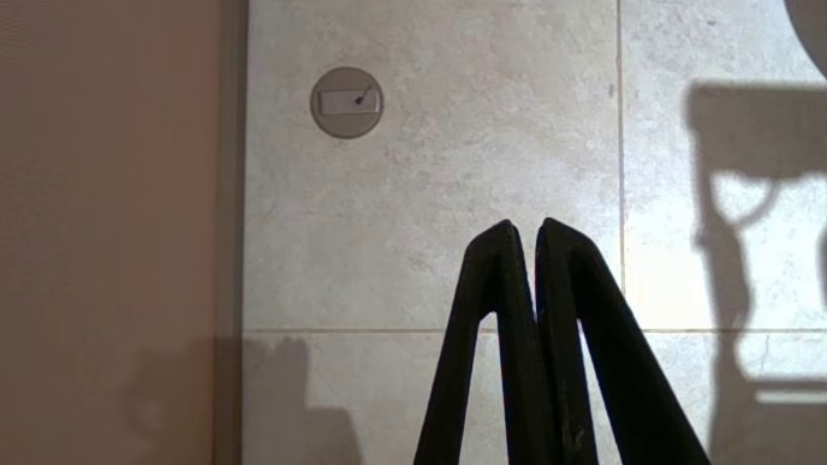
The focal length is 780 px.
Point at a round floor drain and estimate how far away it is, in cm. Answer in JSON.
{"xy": [347, 95], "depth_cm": 63.0}
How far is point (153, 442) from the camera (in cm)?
48.0
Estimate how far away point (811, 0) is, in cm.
63.7
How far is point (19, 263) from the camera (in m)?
0.343
